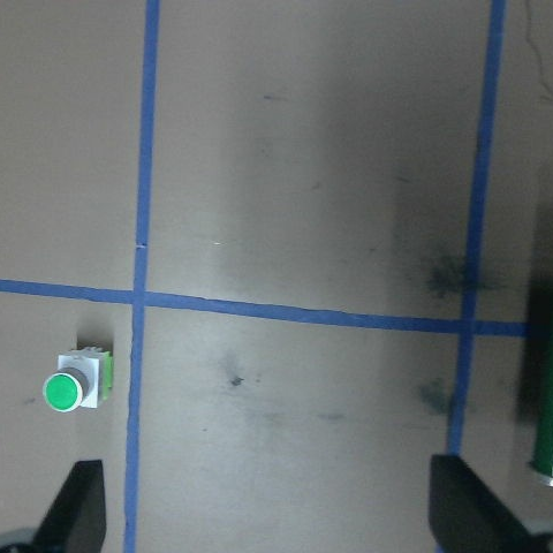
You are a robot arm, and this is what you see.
the button measured width (mm) = 27
camera depth of the button (mm) = 356
